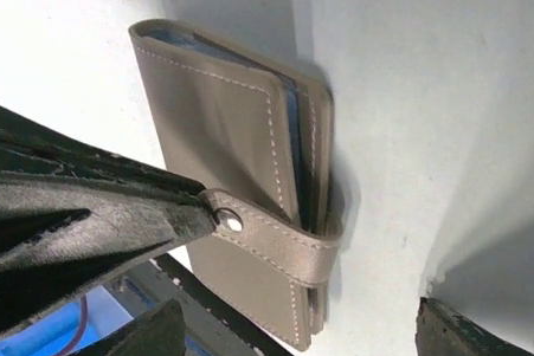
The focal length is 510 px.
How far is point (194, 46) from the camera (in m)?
0.16
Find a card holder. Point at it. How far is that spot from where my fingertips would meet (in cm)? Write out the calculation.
Where the fingertips would meet: at (300, 306), depth ≈ 14.9 cm
Card holder: at (240, 110), depth ≈ 13.6 cm
Ahead = object depth - fingertip depth = 13.6 - 14.9 = -1.3 cm
Right of the fingertips ≈ -1.6 cm
Down from the fingertips ≈ -5.4 cm
Straight-line distance = √(ahead² + right² + down²) = √((-1.3)² + (-1.6)² + (-5.4)²) = 5.8 cm
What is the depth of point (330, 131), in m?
0.14
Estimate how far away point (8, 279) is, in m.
0.15
